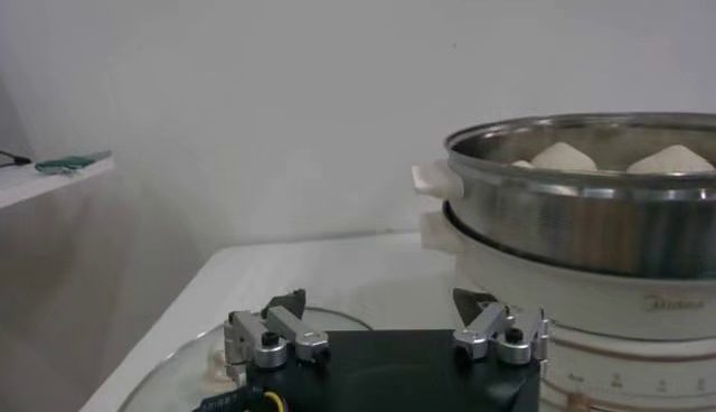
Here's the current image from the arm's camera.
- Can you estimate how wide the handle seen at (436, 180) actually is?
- 0.044 m
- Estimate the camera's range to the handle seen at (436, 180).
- 0.347 m
